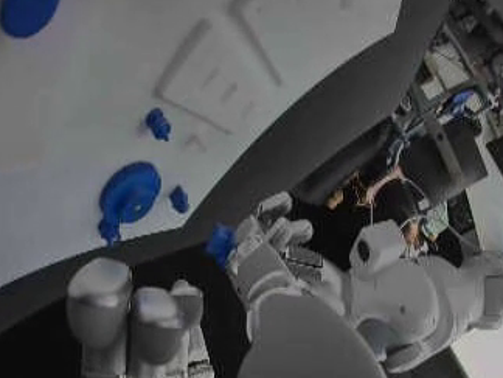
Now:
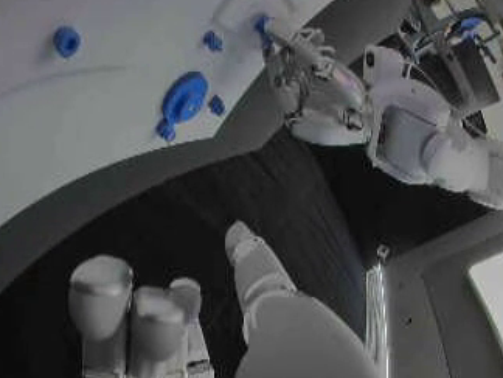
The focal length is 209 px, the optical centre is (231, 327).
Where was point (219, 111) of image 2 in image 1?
[181, 207]
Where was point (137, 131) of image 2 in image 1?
[72, 233]
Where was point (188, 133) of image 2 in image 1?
[146, 227]
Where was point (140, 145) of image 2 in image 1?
[78, 246]
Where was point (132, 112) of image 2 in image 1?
[58, 215]
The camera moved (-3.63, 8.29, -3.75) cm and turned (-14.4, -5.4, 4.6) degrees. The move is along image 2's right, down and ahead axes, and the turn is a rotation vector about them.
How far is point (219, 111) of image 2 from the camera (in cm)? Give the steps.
Same point in image 1: (181, 207)
Lens distortion: too large to triangulate
Estimated depth ≈ 23.9 cm
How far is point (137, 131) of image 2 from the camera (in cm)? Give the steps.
Same point in image 1: (72, 233)
Lens distortion: too large to triangulate
Estimated depth ≈ 18.8 cm
